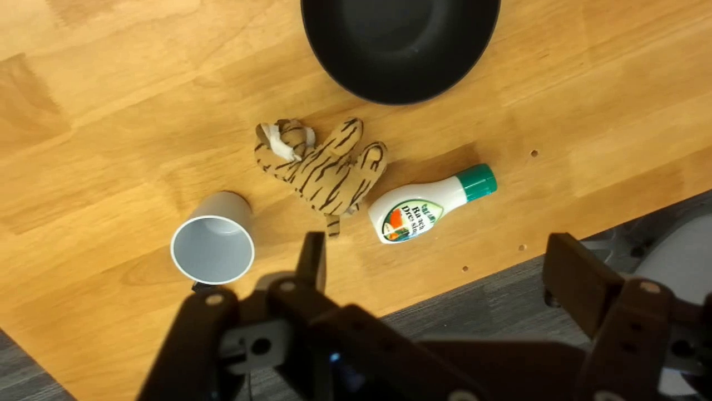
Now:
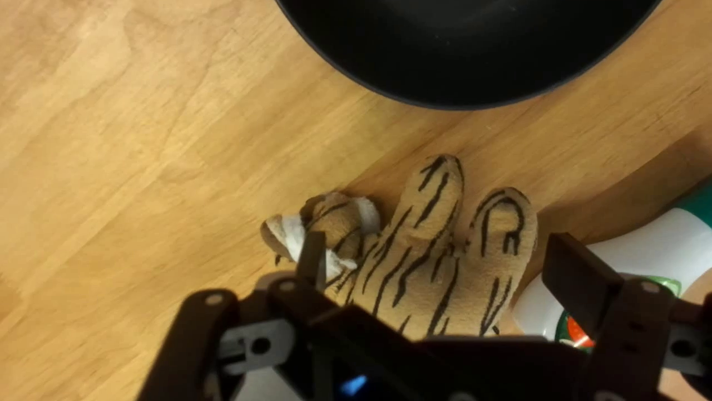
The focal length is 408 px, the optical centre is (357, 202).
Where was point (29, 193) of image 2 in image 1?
[102, 63]
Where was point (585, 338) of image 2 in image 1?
[397, 225]
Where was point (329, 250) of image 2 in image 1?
[291, 148]
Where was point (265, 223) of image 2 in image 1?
[259, 125]
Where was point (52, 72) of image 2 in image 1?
out of view
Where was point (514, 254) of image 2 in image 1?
[374, 170]
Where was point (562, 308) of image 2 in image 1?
[390, 208]
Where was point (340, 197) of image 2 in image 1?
[298, 124]
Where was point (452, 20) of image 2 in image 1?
[379, 51]
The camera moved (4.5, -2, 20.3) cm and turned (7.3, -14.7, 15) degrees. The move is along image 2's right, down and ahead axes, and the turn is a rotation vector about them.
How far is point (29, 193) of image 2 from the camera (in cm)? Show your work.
Same point in image 1: (102, 63)
Lens distortion: small
Without the rotation = (102, 63) rotated by (-7.3, 14.7, -15) degrees = (217, 179)
Shift in x = 217 - 29 = 188 px
Pixels from centre = 217 - 357 = -140 px
Depth = (focal length × move right - pixels from centre × move ahead) / shift = (408 × 4.5 - (-140) × 20.3) / 188 = (1836 - (-2842)) / 188 = 4678 / 188 = 24.9 cm
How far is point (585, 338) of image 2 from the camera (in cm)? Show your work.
Same point in image 1: (397, 225)
Lens distortion: small
Without the rotation = (397, 225) rotated by (-7.3, 14.7, -15) degrees = (520, 254)
Shift in y = 254 - 338 = -84 px
Pixels from centre = 254 - 202 = 52 px
Depth = (focal length × move down - pixels from centre × move ahead) / shift = (408 × (-2) - 52 × 20.3) / (-84) = (-816 - 1055.6) / (-84) = -1871.6 / (-84) = 22.3 cm
